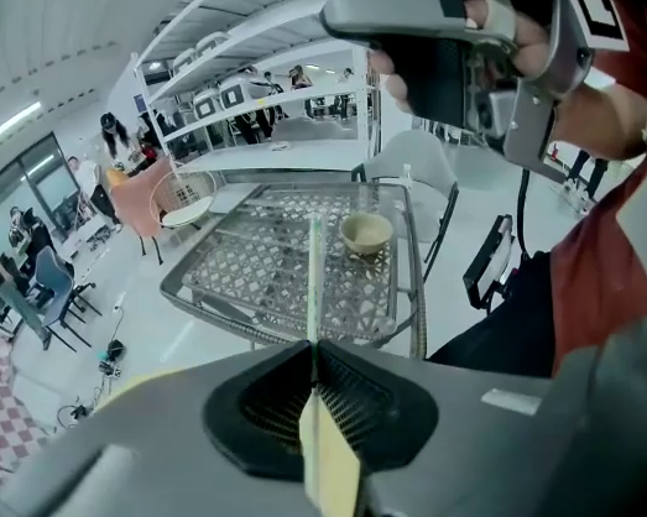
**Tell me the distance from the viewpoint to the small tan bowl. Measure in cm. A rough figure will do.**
46

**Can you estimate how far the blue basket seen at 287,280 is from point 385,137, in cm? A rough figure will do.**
not in view

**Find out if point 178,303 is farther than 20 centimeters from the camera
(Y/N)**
Y

